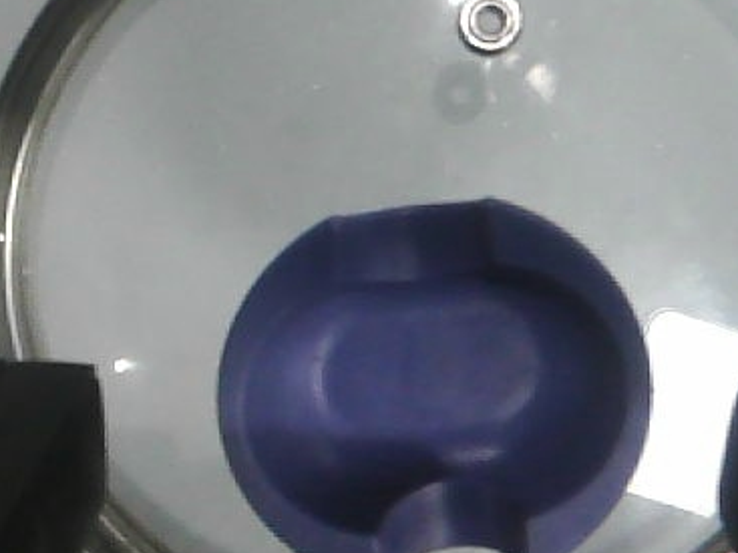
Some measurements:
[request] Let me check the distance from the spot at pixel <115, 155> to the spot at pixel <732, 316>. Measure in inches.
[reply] Roughly 4.9 in
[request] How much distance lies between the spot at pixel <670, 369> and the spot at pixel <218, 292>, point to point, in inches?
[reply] Roughly 3.6 in
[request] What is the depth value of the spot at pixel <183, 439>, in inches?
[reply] Roughly 8.2 in
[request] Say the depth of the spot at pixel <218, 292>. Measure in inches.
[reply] Roughly 7.8 in
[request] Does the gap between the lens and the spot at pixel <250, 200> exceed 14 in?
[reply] No
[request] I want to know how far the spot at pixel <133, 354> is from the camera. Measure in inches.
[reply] Roughly 8.0 in
